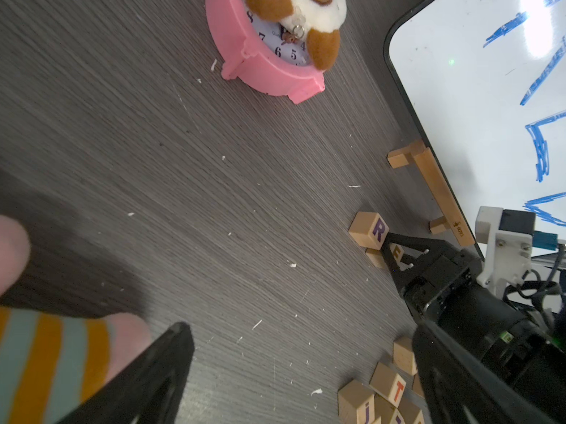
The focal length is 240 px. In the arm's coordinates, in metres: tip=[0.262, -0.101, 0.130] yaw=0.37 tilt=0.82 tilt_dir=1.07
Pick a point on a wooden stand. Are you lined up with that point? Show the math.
Wooden stand: pixel (416, 154)
Where the gripper would land, going straight down: (201, 274)
Error right in the picture ≈ 0.230 m
Error up in the picture ≈ 0.106 m
Picture right, in the arm's axes = (cos(yaw), sin(yaw)) = (cos(0.37), sin(0.37)) = (0.932, 0.362)
Picture up, in the arm's axes = (-sin(yaw), cos(yaw)) = (-0.362, 0.932)
Move = error right × picture right + error up × picture up = 0.230 × (0.932, 0.362) + 0.106 × (-0.362, 0.932) = (0.176, 0.182) m
New position = tip + move = (0.262, -0.101) + (0.176, 0.182) = (0.438, 0.081) m
Length of the move = √(0.176² + 0.182²) = 0.253 m
Lined up (within 0.02 m)? 0.253 ≥ 0.02, so no
